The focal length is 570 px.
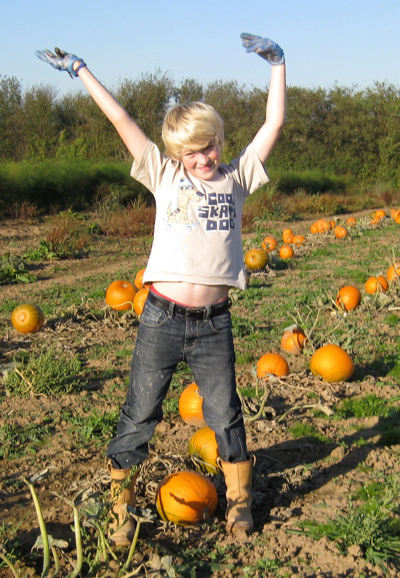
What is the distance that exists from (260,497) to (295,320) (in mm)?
2709

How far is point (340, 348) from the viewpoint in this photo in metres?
4.92

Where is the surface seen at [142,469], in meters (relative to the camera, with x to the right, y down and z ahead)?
(-0.33, 1.04, 3.25)

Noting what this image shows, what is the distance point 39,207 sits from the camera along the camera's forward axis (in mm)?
17690

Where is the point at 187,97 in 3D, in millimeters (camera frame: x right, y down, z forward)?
(-802, -11855, 35201)

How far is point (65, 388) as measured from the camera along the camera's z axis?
471 centimetres

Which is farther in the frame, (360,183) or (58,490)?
(360,183)

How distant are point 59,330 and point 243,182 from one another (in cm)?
401

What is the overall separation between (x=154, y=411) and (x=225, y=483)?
870mm

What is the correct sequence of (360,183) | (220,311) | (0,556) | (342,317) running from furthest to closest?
1. (360,183)
2. (342,317)
3. (220,311)
4. (0,556)

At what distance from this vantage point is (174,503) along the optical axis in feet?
9.46

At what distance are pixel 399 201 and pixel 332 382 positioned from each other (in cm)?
2651

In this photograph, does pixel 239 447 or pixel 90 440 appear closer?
pixel 239 447

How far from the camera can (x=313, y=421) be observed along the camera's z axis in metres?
4.22

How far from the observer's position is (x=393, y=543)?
2.69 metres

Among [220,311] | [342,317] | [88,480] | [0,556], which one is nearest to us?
[0,556]

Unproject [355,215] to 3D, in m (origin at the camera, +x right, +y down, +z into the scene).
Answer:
(6.16, -2.90, 22.50)

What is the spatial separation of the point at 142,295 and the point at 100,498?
3.83 m

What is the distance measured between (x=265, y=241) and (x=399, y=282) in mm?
4340

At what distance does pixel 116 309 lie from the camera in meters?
6.98

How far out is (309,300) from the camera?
767cm

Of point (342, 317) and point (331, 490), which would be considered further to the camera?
point (342, 317)

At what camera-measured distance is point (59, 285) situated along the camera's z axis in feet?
29.3
